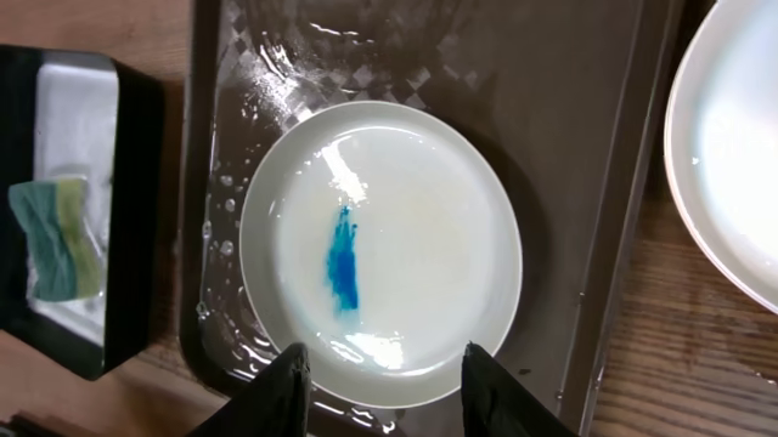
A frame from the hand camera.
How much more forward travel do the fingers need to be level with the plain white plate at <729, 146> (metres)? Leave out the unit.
0.106
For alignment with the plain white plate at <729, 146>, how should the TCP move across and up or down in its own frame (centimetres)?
right 15.7 and up 2.6
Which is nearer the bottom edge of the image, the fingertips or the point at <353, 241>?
the fingertips
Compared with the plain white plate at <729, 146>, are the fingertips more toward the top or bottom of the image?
bottom
